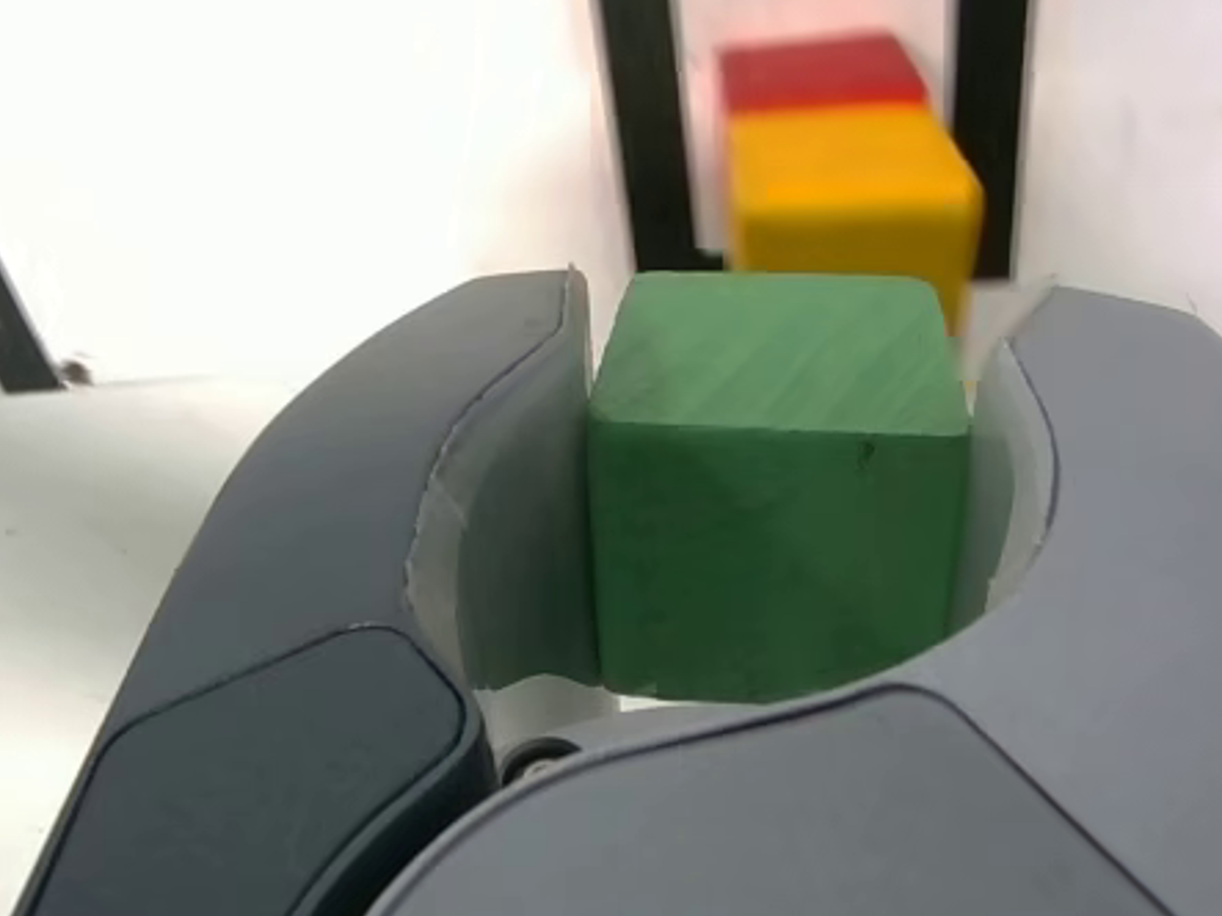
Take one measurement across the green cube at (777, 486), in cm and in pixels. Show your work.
Actual size ≈ 3.8 cm
Endpoints: (591, 486), (964, 486)
Apparent size = 964 - 591 = 373 px
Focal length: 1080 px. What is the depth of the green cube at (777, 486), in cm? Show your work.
Depth = focal length × actual size / apparent size = 1080 × 3.8 / 373 = 11.0 cm
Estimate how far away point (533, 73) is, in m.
0.255
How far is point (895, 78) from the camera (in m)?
0.224
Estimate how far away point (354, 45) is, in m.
0.253
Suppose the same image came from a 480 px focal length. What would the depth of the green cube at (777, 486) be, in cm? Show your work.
Depth = focal length × actual size / apparent size = 480 × 3.8 / 373 = 4.9 cm
